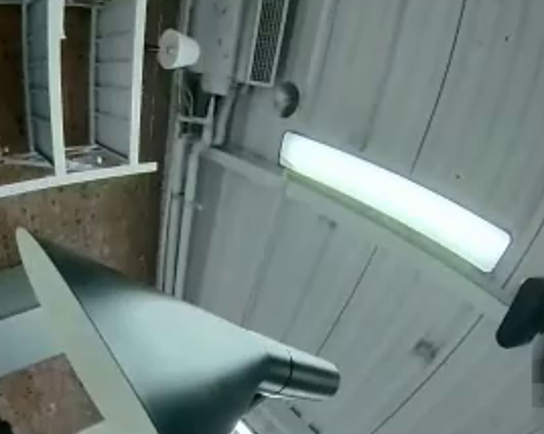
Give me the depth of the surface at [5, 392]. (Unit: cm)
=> ~185.7 cm
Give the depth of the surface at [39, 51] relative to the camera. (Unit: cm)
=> ~115.1 cm
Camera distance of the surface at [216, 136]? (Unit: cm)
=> ~230.0 cm
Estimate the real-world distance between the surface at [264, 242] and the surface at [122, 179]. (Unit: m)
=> ~1.215 m
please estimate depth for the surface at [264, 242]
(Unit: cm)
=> ~243.9 cm
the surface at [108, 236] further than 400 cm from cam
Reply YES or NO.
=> NO
